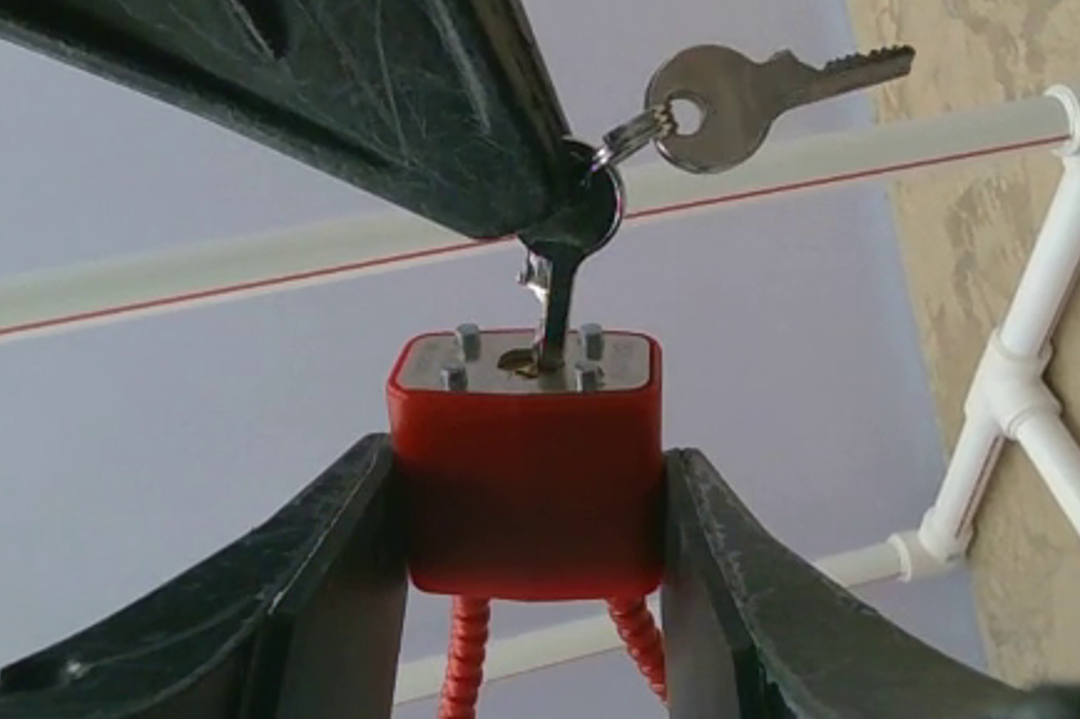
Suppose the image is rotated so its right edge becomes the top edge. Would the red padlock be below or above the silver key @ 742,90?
Below
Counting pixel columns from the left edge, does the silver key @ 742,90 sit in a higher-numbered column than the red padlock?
Yes
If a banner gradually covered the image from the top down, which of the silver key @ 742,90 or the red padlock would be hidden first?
The silver key
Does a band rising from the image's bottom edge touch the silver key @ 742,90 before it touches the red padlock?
No
